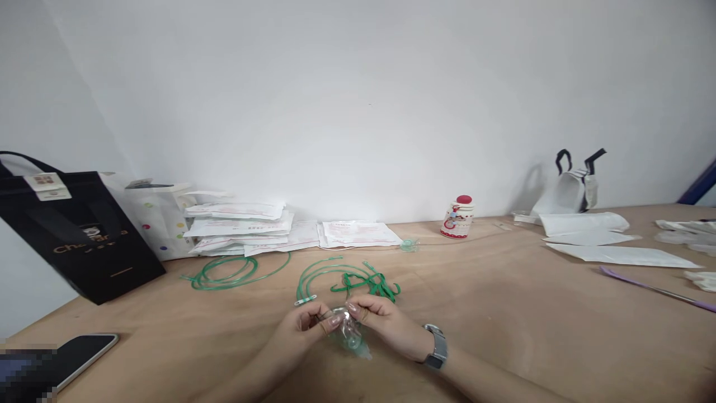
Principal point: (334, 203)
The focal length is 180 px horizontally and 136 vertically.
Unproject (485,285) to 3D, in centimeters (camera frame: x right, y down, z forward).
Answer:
(32.9, 23.9, 38.5)

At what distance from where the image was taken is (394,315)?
219 mm

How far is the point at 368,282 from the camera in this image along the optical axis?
0.391 metres

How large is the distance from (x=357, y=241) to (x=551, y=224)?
25.51 inches

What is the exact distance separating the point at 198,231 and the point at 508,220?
1.085 metres

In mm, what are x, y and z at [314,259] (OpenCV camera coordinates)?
(-58, 211, 491)

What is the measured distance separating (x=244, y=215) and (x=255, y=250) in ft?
0.417

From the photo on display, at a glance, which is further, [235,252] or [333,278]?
[235,252]

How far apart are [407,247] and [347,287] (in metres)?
0.248

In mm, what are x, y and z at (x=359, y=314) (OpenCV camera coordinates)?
(32, 192, 228)

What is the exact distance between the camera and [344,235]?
0.578 metres

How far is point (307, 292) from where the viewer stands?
1.214 feet

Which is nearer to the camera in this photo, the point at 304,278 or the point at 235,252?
the point at 304,278

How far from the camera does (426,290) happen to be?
1.227 feet

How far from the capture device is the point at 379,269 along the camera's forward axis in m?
0.442

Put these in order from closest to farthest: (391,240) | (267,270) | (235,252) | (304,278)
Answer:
(304,278)
(267,270)
(235,252)
(391,240)

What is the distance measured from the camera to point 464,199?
546mm

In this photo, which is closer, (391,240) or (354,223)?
(391,240)

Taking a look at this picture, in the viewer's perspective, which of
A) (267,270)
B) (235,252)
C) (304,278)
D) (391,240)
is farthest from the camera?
(391,240)

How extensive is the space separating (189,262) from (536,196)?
129.3 centimetres

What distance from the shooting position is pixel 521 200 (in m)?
0.741

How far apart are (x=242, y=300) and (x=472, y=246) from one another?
651 millimetres

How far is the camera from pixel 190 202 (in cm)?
49.8
